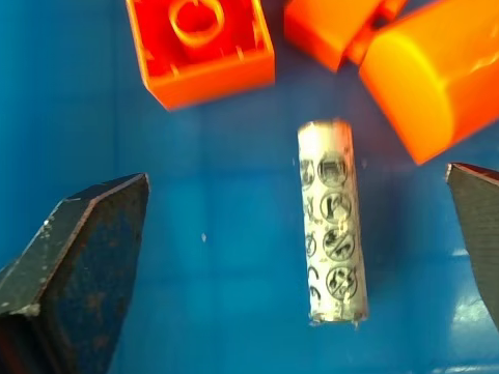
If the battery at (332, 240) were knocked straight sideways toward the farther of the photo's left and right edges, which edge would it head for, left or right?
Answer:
left
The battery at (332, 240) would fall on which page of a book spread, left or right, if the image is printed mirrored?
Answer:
left
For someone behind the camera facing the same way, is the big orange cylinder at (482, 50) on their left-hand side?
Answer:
no
